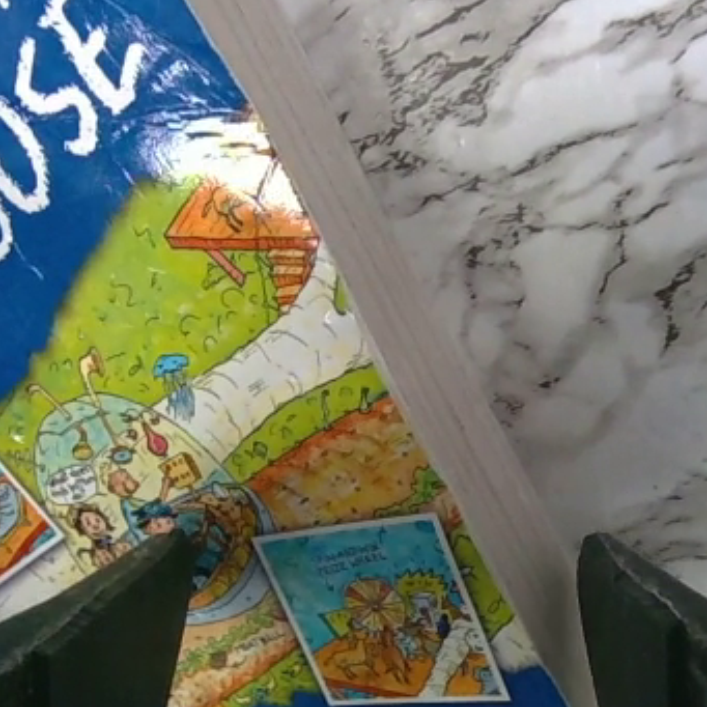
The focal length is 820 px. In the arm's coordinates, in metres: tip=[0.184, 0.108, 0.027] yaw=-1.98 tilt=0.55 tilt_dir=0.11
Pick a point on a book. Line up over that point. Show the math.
Book: pixel (52, 309)
Spot straight below the gripper: (385, 556)
Offset right in the image ≈ -0.054 m
Offset up in the image ≈ 0.046 m
Image right, in the arm's axes = (cos(yaw), sin(yaw)) = (cos(-1.98), sin(-1.98)) = (-0.398, -0.917)
Image up, in the arm's axes = (-sin(yaw), cos(yaw)) = (0.917, -0.398)
Move = offset right × image right + offset up × image up = -0.054 × (-0.398, -0.917) + 0.046 × (0.917, -0.398) = (0.064, 0.031) m
Target = tip + move = (0.184, 0.108) + (0.064, 0.031) = (0.248, 0.139) m
Length of the move = √(0.064² + 0.031²) = 0.071 m
Lined up before the move (within 0.02 m)? 0.071 ≥ 0.02, so no
